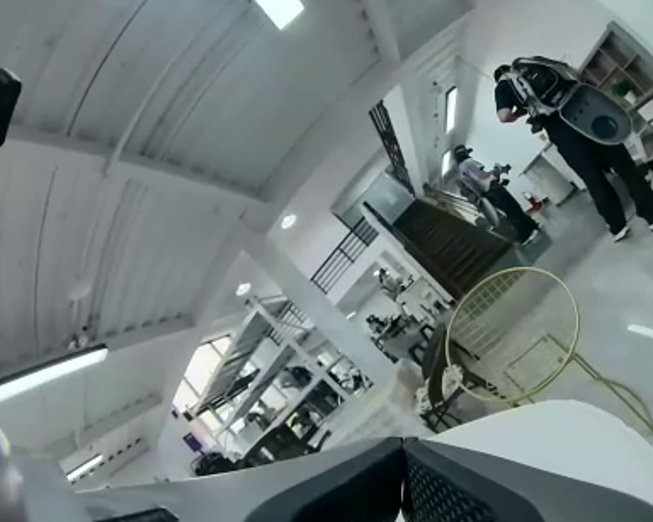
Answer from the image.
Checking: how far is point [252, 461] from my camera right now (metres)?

approx. 1.46 m

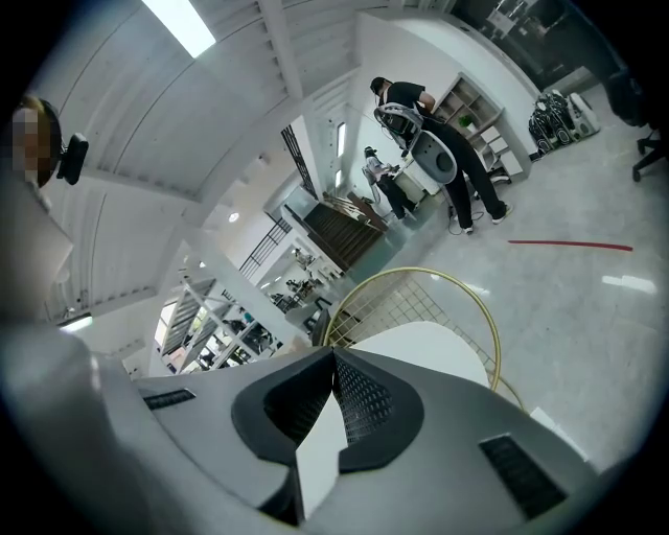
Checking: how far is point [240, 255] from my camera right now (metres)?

approx. 6.10 m

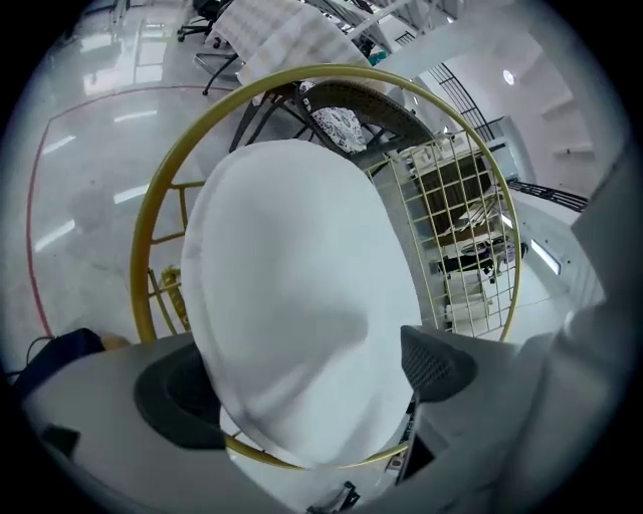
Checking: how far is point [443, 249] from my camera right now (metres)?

approx. 2.64 m

